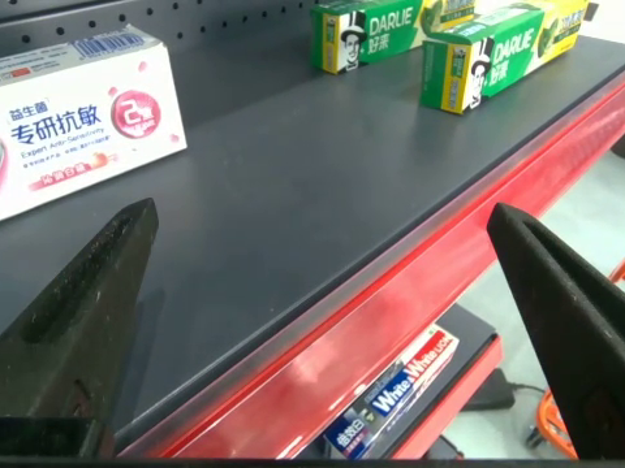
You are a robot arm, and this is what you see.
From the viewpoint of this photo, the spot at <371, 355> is 207 mm away.
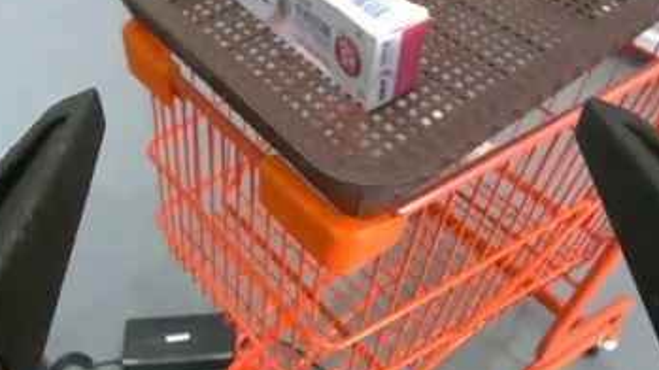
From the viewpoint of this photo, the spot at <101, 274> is 1191 mm away.
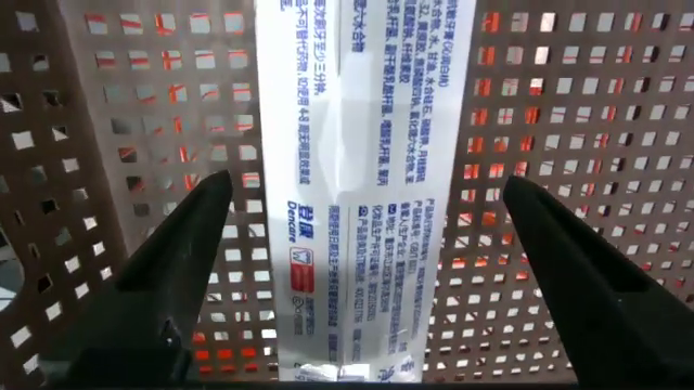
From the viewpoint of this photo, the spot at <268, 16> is 89 mm away.
